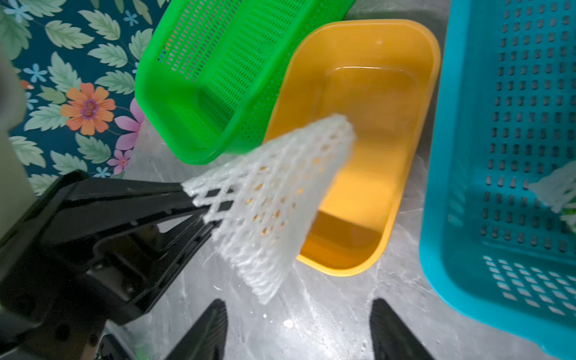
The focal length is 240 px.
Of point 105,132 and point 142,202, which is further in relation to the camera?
point 105,132

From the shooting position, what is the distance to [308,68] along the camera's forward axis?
30.7 cm

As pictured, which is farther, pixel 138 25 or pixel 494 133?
pixel 138 25

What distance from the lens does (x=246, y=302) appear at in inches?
13.23

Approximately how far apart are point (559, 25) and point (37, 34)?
2.535ft

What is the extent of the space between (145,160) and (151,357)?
34.3 cm

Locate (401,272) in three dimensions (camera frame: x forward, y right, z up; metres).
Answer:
(0.254, 0.120, -0.091)

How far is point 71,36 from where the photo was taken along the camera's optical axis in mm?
483

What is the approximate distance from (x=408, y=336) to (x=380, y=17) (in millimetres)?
362

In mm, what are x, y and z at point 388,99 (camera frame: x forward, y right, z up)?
(289, 123, 92)

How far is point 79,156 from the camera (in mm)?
547

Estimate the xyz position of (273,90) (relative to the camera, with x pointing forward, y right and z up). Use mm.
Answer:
(307, -18, 108)

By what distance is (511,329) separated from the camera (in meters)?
0.134

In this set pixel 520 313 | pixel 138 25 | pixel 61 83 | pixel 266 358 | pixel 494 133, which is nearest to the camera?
pixel 520 313

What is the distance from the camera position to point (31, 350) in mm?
94

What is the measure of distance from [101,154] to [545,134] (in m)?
0.775

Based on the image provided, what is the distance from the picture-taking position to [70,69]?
497mm

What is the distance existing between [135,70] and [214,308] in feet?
2.220

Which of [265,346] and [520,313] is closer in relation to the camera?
[520,313]

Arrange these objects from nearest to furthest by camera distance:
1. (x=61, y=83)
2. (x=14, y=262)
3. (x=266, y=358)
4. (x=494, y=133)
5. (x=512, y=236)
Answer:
(x=14, y=262)
(x=512, y=236)
(x=494, y=133)
(x=266, y=358)
(x=61, y=83)

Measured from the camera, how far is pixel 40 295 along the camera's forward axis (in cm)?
10.0

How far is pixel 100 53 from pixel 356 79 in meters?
0.562

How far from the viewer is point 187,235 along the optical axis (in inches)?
5.37
